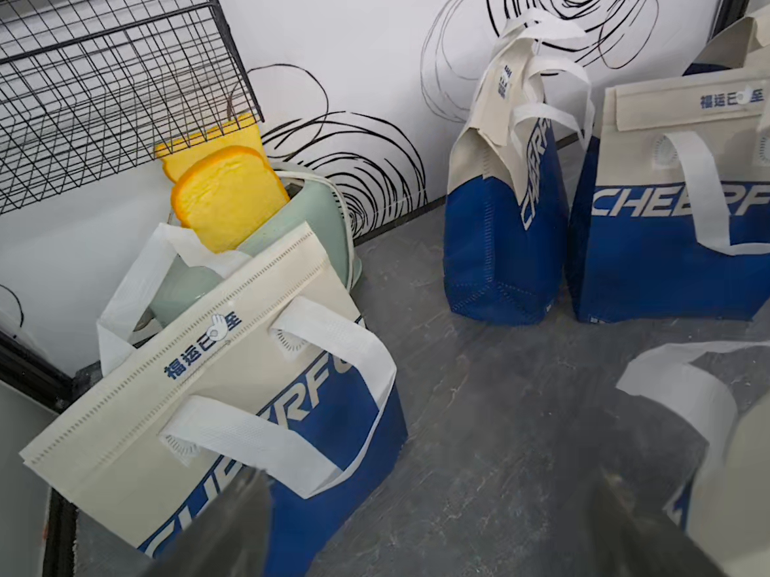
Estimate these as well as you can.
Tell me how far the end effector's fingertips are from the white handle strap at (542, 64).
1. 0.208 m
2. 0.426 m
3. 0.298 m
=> 2
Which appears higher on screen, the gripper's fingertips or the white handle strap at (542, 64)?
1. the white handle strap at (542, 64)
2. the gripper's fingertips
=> 1
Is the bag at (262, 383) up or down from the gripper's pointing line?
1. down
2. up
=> 1
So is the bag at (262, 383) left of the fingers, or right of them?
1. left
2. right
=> 1
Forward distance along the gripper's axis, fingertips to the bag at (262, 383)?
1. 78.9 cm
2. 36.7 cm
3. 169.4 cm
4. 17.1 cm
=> 4
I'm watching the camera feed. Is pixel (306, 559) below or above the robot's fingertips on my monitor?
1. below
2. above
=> 1
